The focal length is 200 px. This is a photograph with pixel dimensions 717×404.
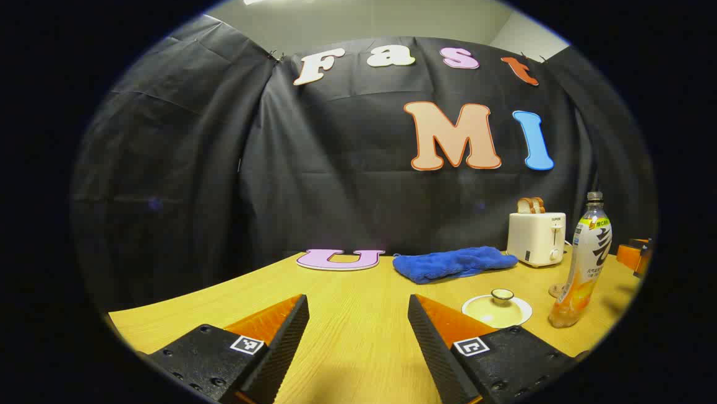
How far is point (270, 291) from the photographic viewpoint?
0.373 meters

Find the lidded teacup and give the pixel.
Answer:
[497, 307]

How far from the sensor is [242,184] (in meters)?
0.842

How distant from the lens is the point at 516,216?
0.559 meters

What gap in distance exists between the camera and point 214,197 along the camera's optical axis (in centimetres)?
70.5

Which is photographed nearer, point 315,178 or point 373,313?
point 373,313

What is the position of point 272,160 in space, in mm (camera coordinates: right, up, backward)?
(-419, 231, -882)

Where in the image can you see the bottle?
(584, 264)

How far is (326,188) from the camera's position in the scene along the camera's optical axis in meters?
0.875

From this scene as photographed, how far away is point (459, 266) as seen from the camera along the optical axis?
1.459 feet

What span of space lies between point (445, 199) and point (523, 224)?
338mm

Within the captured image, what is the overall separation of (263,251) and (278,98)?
94.6 cm

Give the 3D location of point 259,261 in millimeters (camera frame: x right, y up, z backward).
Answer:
(-477, -318, -822)

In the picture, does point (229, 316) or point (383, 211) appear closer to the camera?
point (229, 316)

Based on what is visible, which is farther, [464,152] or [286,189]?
[286,189]

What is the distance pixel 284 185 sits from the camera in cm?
87.5

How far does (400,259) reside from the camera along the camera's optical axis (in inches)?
22.28

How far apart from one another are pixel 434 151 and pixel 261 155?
792 mm

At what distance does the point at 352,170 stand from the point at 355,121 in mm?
267
